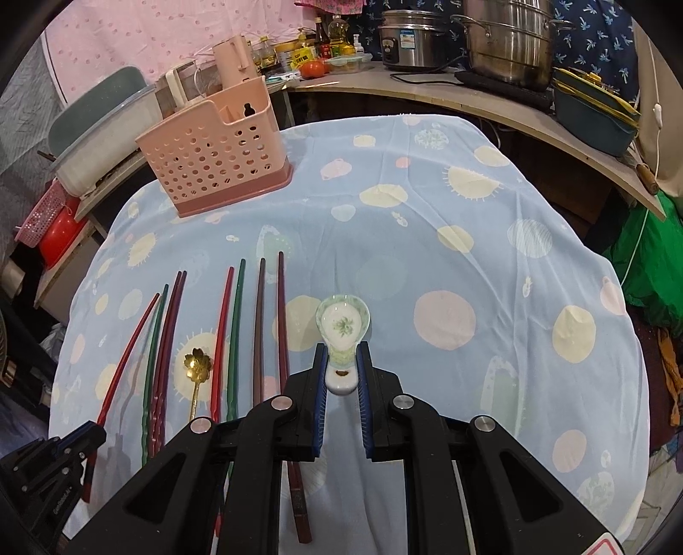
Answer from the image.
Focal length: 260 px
Tell me how much more distant the spot at pixel 247,211 is than the spot at pixel 339,435. Use centimetres. Just the number.
Answer:
14.8
Quick one: depth of the spot at pixel 395,369 (centimetres)? Just the number.
Answer:
16.7
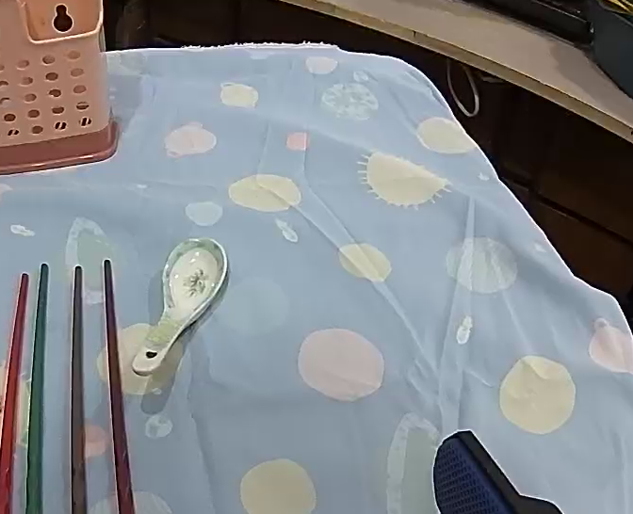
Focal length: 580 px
Tell me how much more distant the spot at pixel 592,9 is than the spot at pixel 410,330. Use centimetres. Just the number.
Answer:
33.3
Quick one: depth of the spot at pixel 59,249 (centimetres)? Just the number.
Answer:
35.5
